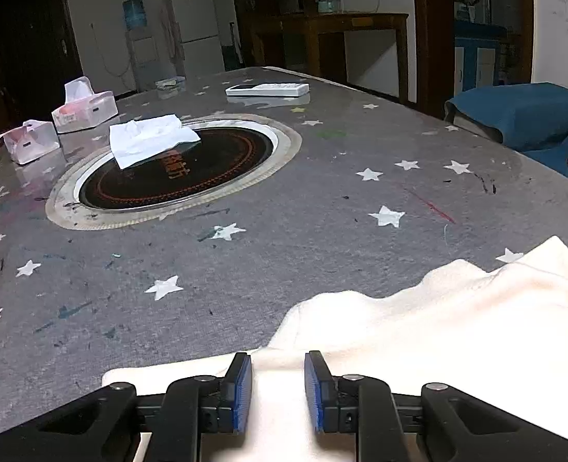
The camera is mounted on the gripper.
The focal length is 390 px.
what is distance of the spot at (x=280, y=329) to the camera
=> 18.0 centimeters
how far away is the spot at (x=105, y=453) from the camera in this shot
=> 5.9 centimeters
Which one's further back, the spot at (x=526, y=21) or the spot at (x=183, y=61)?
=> the spot at (x=183, y=61)
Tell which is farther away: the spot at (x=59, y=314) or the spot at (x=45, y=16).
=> the spot at (x=45, y=16)
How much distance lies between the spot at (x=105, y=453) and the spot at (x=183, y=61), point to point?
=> 467.0 centimeters
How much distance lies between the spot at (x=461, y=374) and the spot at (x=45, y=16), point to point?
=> 509.6 centimeters
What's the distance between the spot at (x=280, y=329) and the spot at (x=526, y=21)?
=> 208.3 centimeters
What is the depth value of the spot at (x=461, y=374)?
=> 14.3 centimeters
